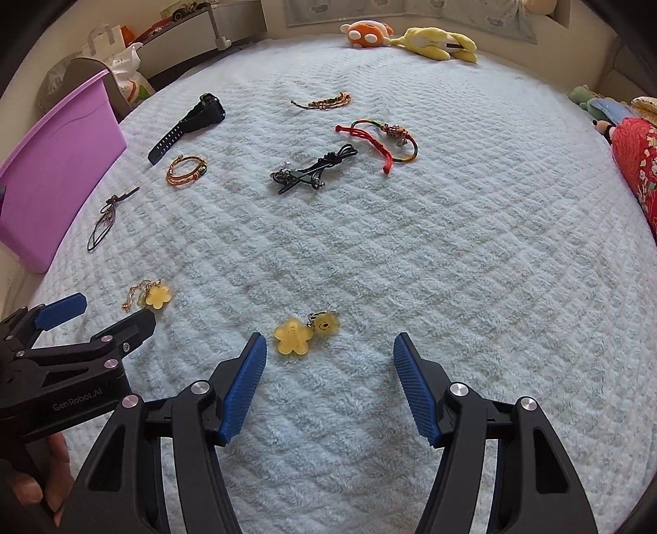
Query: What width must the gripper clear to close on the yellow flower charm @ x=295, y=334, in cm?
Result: 2.1 cm
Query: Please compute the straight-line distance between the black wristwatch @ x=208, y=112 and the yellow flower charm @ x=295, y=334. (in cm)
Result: 32.8 cm
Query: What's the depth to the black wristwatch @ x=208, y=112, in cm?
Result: 26.4 cm
